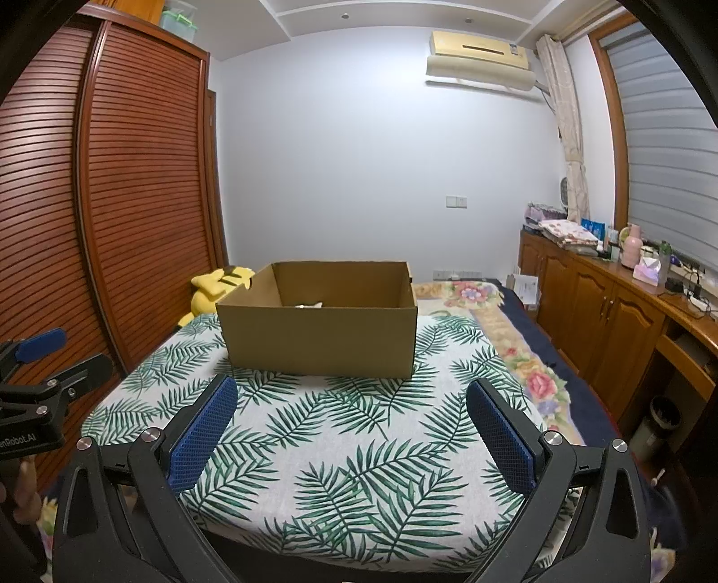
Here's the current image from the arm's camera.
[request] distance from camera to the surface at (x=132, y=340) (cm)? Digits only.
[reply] 73.8
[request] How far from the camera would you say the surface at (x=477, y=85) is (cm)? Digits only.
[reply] 155.9
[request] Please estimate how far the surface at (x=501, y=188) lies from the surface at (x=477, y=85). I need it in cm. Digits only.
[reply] 89.8
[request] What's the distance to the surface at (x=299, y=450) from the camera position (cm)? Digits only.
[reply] 28.8
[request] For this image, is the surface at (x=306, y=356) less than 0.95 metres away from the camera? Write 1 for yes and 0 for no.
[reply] 1
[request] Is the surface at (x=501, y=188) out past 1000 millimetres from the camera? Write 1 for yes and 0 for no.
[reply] 1
